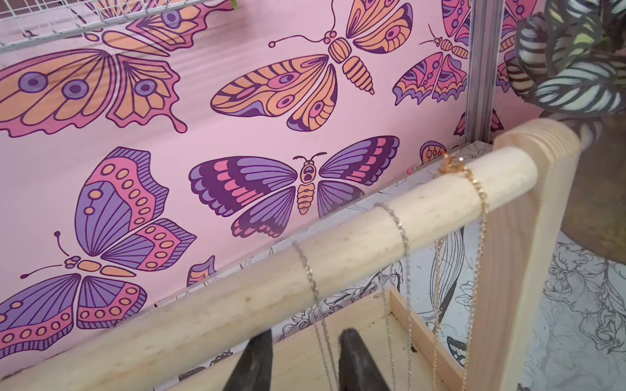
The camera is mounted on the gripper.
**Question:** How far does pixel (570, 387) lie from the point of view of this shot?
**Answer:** About 0.261 metres from the camera.

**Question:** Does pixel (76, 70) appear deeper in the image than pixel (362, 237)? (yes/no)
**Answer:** yes

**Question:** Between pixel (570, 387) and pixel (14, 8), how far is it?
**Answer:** Roughly 0.604 metres in a straight line.

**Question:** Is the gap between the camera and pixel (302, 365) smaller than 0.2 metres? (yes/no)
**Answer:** no

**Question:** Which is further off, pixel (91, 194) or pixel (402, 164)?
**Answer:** Pixel (402, 164) is the more distant one.

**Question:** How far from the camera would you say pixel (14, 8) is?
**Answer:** It's about 0.269 metres away.

